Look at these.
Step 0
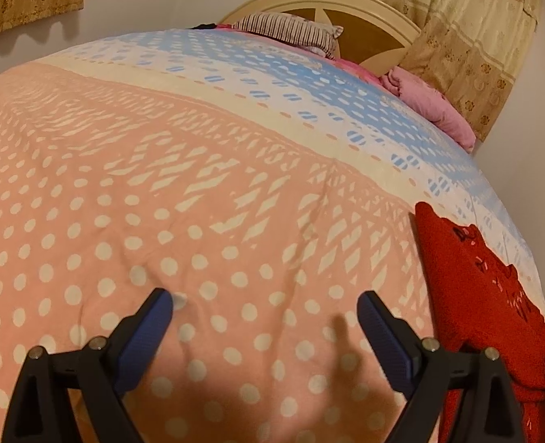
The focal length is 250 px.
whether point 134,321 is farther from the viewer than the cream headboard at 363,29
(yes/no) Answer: no
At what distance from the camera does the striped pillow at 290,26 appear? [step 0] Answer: That's 1064 mm.
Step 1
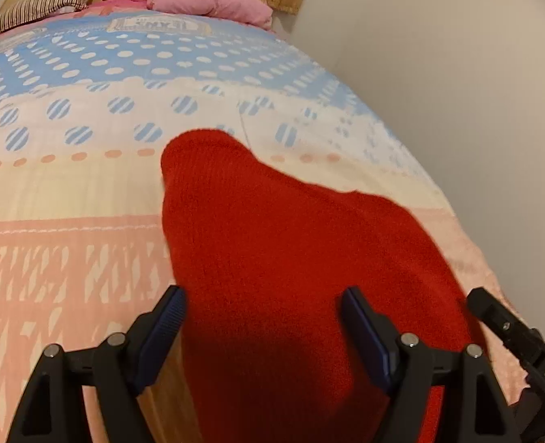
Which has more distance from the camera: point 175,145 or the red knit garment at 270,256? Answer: Point 175,145 is deeper.
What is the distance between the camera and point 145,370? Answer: Somewhere near 62 mm.
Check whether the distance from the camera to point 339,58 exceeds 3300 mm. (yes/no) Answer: no
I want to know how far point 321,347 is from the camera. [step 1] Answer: 91 mm, roughly.
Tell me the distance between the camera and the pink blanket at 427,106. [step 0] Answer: Around 921 mm.
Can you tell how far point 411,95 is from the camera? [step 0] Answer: 932 mm from the camera.
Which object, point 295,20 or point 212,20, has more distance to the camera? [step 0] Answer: The farther one is point 212,20.
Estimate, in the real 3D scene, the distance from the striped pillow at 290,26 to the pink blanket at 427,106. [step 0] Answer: That's roughly 845 mm.
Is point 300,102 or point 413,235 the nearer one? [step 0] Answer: It's point 413,235.
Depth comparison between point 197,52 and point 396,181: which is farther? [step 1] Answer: It's point 197,52.
